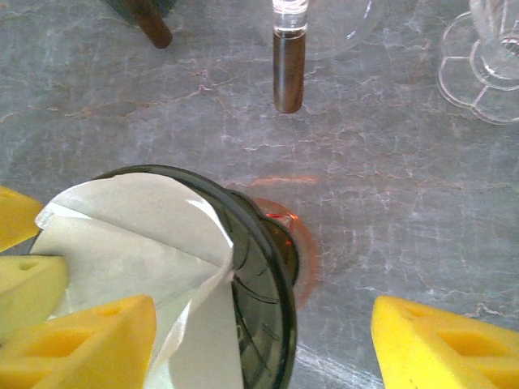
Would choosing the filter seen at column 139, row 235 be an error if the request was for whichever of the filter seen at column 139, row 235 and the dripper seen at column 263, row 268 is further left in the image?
no
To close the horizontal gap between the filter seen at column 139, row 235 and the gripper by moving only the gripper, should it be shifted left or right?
left
